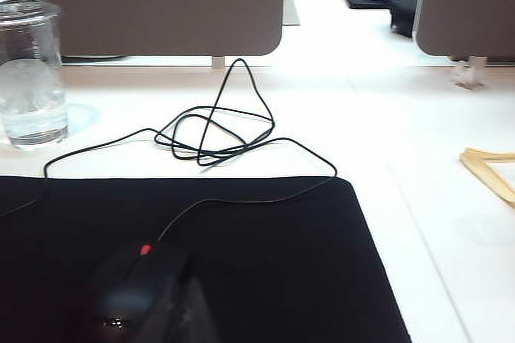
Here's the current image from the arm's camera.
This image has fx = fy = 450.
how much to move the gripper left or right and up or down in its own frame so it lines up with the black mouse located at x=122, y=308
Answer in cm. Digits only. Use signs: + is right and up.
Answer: -5.4, -14.9
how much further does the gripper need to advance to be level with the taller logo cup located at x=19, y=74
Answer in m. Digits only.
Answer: 0.349
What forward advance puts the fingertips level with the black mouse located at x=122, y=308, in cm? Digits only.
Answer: 10.6
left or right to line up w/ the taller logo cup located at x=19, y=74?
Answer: left
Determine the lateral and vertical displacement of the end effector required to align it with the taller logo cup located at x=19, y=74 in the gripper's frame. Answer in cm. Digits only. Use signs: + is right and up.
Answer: -20.6, -11.7
